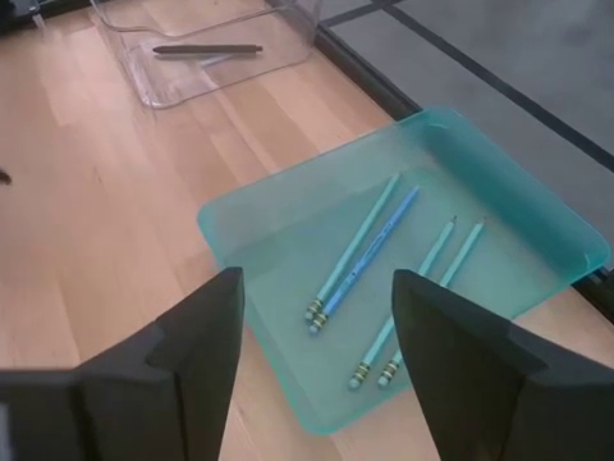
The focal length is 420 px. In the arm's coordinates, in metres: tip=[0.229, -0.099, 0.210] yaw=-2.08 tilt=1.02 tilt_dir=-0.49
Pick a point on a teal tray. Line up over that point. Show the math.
Teal tray: pixel (532, 192)
Spot straight below the gripper: (302, 451)
Offset right in the image ≈ 0.194 m
Offset up in the image ≈ 0.177 m
Image right, in the arm's axes = (cos(yaw), sin(yaw)) = (cos(-2.08), sin(-2.08)) = (-0.487, -0.873)
Image up, in the arm's axes = (-sin(yaw), cos(yaw)) = (0.873, -0.487)
Move = offset right × image right + offset up × image up = 0.194 × (-0.487, -0.873) + 0.177 × (0.873, -0.487) = (0.060, -0.256) m
Goal = tip + move = (0.229, -0.099) + (0.060, -0.256) = (0.289, -0.355) m
Distance to move = √(0.060² + (-0.256)²) = 0.263 m
Lined up before moving (within 0.02 m)? 0.263 ≥ 0.02, so no
